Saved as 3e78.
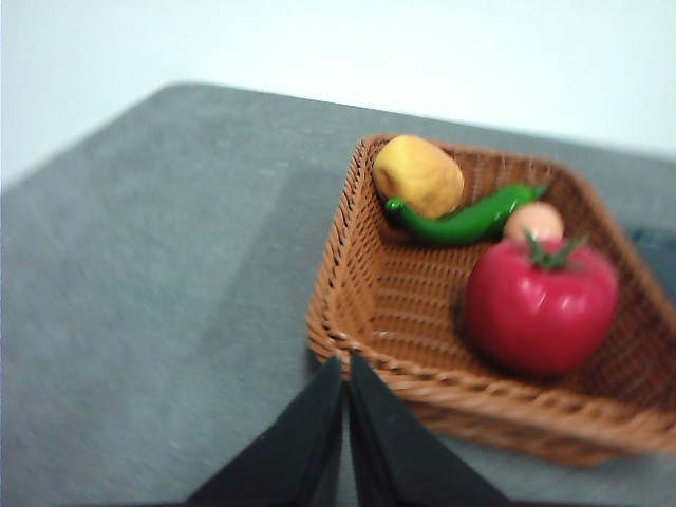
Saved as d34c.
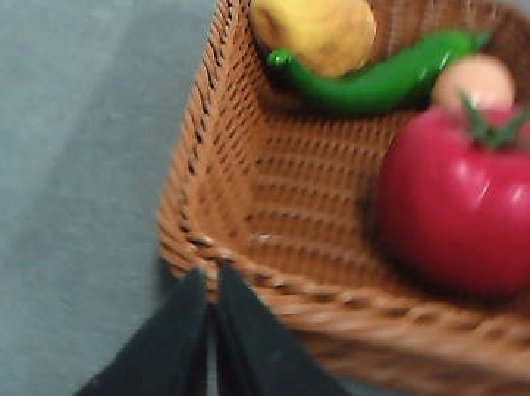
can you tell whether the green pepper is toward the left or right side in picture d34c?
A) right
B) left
A
